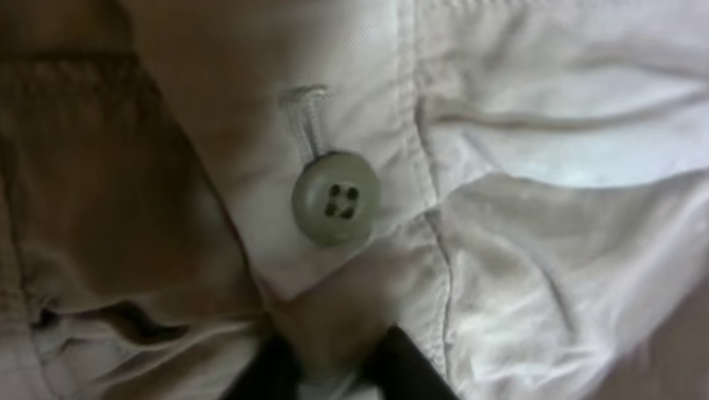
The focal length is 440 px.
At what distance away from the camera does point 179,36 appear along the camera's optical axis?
0.218ft

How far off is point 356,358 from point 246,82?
5.9 centimetres

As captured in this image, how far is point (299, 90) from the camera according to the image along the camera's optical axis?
7.5cm

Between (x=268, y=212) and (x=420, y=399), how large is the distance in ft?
0.131

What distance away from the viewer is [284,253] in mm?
81

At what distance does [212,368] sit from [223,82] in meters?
0.102

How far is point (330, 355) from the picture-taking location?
0.297ft

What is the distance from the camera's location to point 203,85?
0.231ft

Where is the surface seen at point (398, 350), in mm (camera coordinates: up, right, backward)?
(-27, 8, -82)

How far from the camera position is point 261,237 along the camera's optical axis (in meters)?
0.080

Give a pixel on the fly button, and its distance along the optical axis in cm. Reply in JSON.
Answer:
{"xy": [338, 200], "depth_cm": 8.0}

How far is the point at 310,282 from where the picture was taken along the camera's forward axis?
3.34 inches

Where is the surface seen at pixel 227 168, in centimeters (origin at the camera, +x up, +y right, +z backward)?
(0.6, -2.2, -7.6)

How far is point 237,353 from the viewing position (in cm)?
13.6
